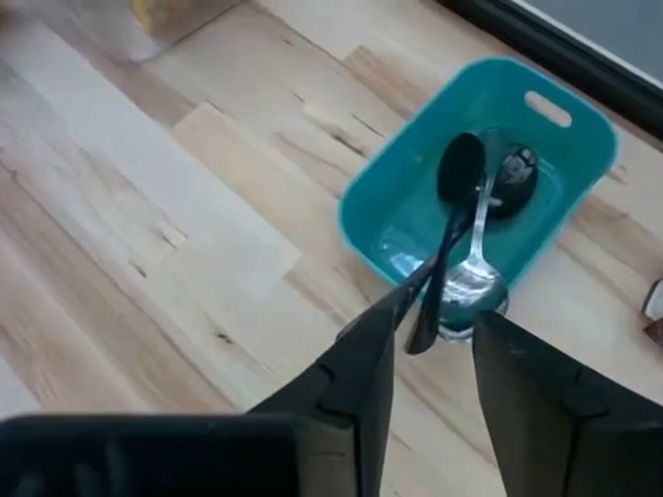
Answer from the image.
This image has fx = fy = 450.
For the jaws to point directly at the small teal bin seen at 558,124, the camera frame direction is up.
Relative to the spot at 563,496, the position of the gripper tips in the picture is higher.
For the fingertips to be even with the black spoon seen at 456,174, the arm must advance 0.194 m.
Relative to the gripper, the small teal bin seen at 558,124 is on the right.
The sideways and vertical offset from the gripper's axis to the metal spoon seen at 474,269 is 0.030 m right and 0.033 m down.
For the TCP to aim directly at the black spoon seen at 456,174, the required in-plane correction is 0.029 m right and 0.000 m up.
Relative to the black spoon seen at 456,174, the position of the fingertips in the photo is lower.
